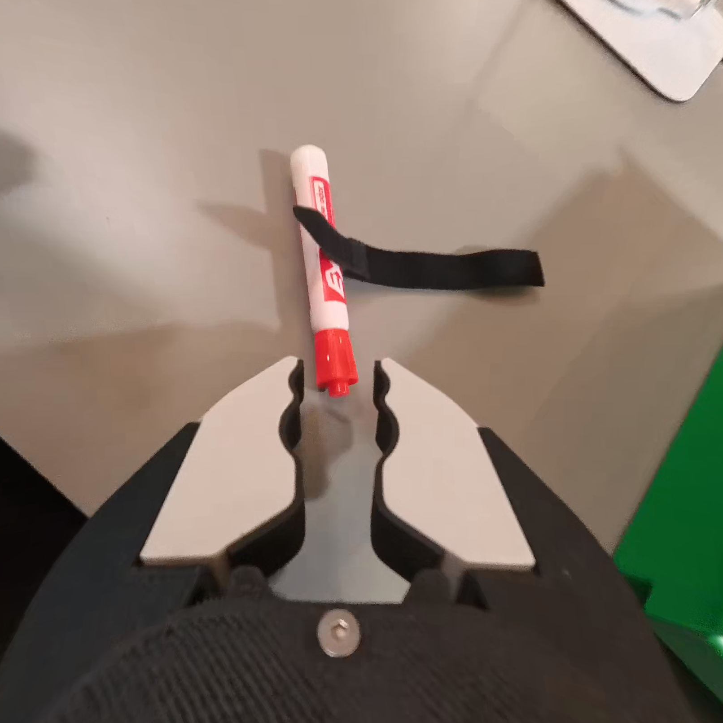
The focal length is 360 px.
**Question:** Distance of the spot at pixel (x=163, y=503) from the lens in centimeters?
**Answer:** approximately 6.9 centimetres

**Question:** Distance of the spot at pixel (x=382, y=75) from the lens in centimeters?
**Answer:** approximately 23.5 centimetres

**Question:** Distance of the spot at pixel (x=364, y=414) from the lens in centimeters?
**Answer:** approximately 16.5 centimetres

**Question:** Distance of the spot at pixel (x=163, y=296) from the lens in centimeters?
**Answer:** approximately 15.4 centimetres

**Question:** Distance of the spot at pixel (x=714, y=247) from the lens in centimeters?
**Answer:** approximately 28.1 centimetres

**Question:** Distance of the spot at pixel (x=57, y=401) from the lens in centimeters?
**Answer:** approximately 12.9 centimetres

